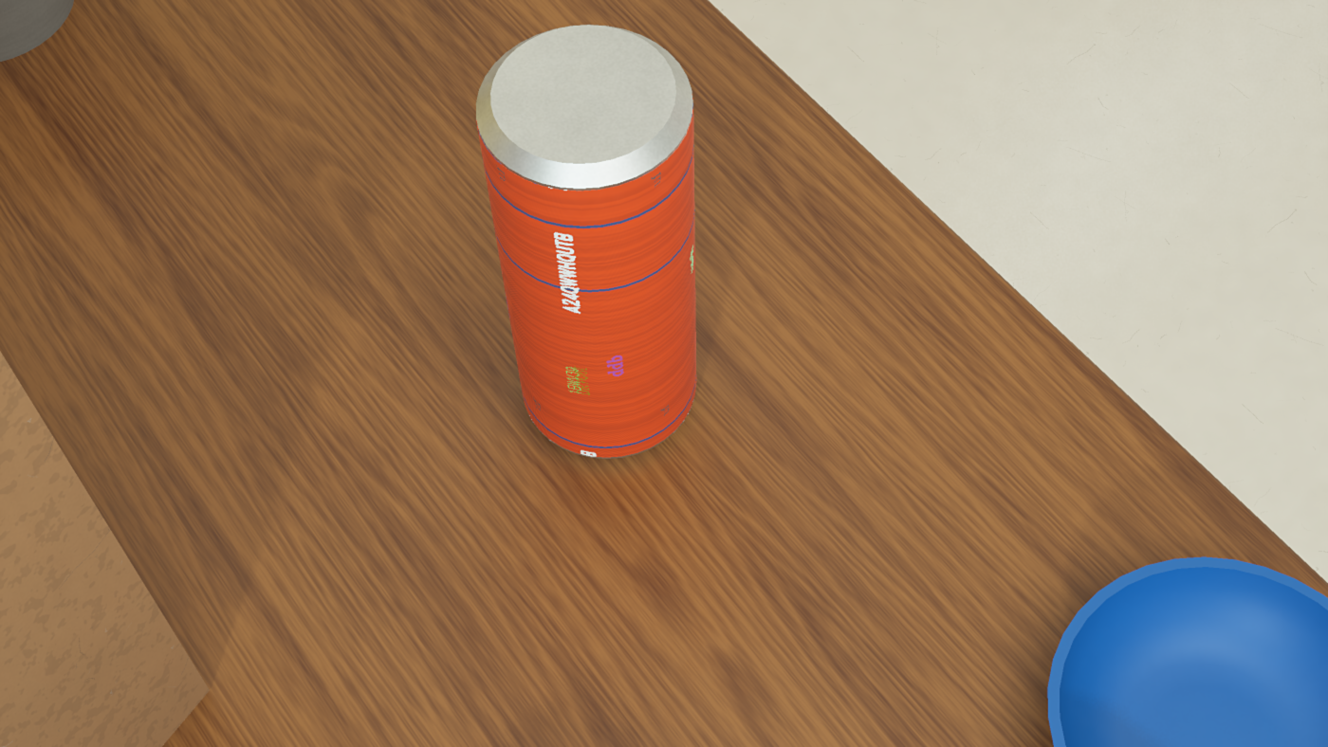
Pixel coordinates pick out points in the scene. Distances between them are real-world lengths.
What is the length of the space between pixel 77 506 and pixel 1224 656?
301mm

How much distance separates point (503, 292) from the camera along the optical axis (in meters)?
0.55

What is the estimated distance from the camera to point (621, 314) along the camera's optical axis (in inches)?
17.72

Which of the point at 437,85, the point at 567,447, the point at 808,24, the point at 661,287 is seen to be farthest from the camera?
the point at 808,24

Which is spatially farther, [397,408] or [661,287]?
[397,408]

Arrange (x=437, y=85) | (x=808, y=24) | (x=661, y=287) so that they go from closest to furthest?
(x=661, y=287) → (x=437, y=85) → (x=808, y=24)

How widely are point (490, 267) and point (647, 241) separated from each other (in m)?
0.14

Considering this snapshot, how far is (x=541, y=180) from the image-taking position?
0.41m

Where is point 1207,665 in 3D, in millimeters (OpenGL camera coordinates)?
(148, -80, -471)

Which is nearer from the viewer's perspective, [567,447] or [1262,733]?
[1262,733]

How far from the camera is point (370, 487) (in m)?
0.51

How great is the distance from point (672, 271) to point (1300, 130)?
1461 millimetres

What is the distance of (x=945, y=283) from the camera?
0.55m

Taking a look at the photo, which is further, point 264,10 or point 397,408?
point 264,10

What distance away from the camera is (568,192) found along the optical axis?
0.41m

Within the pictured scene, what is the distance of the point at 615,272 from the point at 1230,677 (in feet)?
0.66

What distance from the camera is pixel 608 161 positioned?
0.41 metres

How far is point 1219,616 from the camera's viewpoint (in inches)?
18.57

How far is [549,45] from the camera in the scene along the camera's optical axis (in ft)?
1.40

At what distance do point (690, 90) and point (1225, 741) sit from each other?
223 mm

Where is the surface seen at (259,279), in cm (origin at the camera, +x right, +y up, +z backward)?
(-13.0, 3.0, -55.5)

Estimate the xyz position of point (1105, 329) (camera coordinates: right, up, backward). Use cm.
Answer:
(41.4, 4.1, -161.5)
